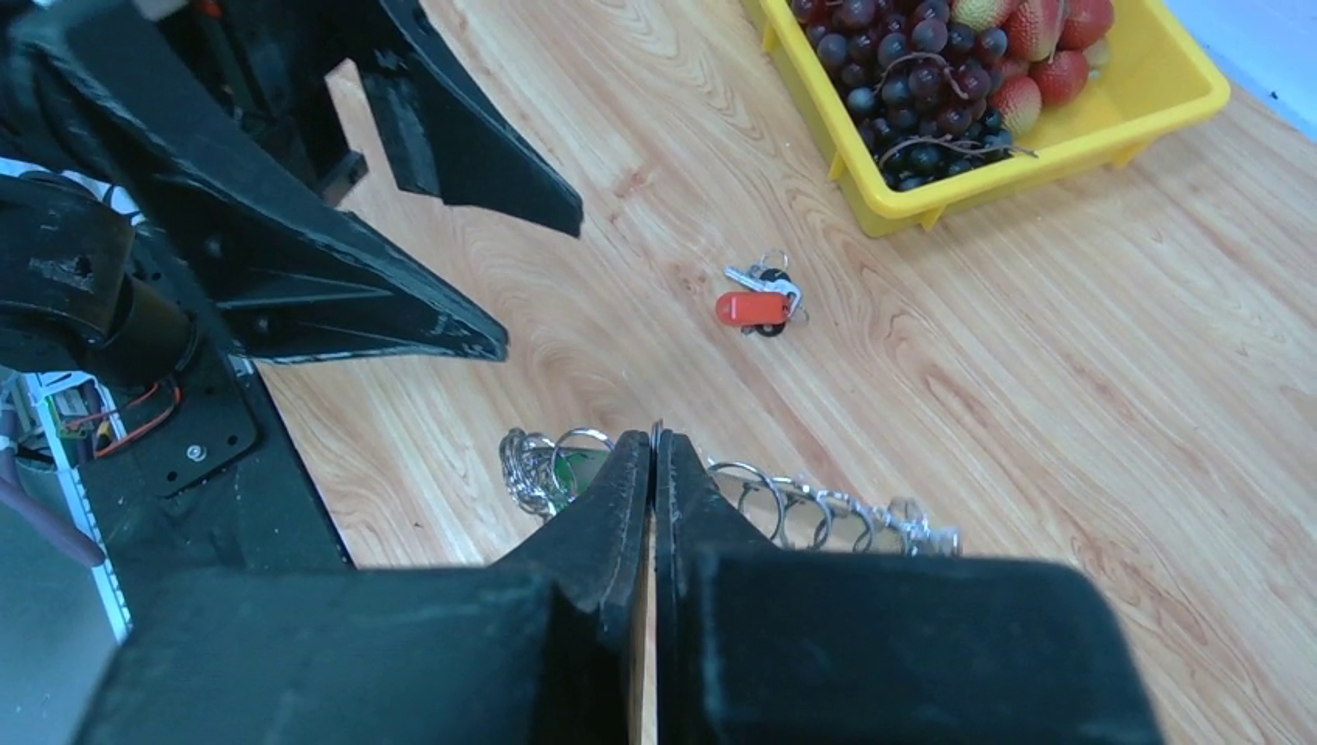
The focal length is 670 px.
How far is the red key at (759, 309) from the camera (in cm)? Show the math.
True size ≈ 4.7 cm
Edges: (716, 309), (789, 309)
Size in pixels = 789 − 716 = 73 px
Depth = focal length × true size / size in pixels = 670 × 4.7 / 73 = 43.1 cm
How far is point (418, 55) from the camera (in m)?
0.21
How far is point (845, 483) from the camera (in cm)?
40.4
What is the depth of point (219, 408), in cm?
42.1
